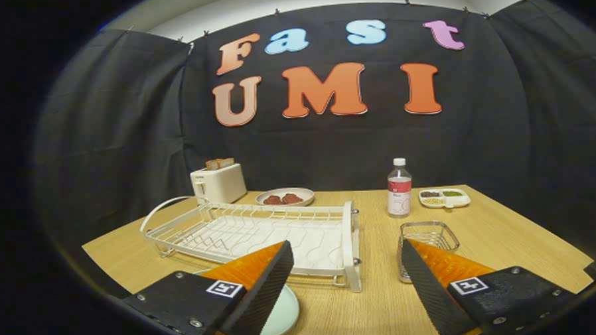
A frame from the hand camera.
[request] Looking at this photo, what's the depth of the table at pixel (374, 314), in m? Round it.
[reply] I'd say 0.20 metres.
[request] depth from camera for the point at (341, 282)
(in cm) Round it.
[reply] Looks like 29 centimetres.
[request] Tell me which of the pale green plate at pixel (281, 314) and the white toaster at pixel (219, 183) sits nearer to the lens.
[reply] the pale green plate
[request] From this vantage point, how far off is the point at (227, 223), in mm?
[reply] Looks like 581 millimetres.
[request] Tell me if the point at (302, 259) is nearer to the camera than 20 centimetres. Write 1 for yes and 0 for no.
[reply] 0
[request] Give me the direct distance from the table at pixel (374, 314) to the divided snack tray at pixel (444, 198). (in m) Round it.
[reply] Roughly 0.50 metres.
